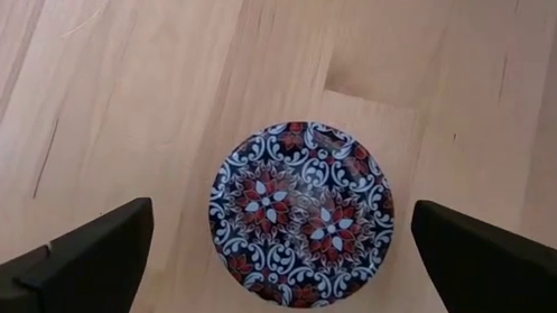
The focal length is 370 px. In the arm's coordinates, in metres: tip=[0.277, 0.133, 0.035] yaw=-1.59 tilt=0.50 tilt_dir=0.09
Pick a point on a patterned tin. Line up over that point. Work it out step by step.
Patterned tin: pixel (302, 212)
Going straight down, the gripper lands at: (287, 215)
Gap right in the picture ≈ 0.005 m
Gap up in the picture ≈ 0.001 m
Picture right, in the arm's axes = (cos(yaw), sin(yaw)) = (cos(-1.59), sin(-1.59)) = (-0.019, -1.000)
Picture up, in the arm's axes = (-sin(yaw), cos(yaw)) = (1.000, -0.019)
Move = gap right · picture right + gap up · picture up = 0.005 · (-0.019, -1.000) + 0.001 · (1.000, -0.019) = (0.001, -0.005) m
Target = tip + move = (0.277, 0.133) + (0.001, -0.005) = (0.278, 0.128) m
Length of the move = √(0.001² + (-0.005)²) = 0.005 m
Lined up before the move (within 0.02 m)? 0.005 < 0.02, so yes
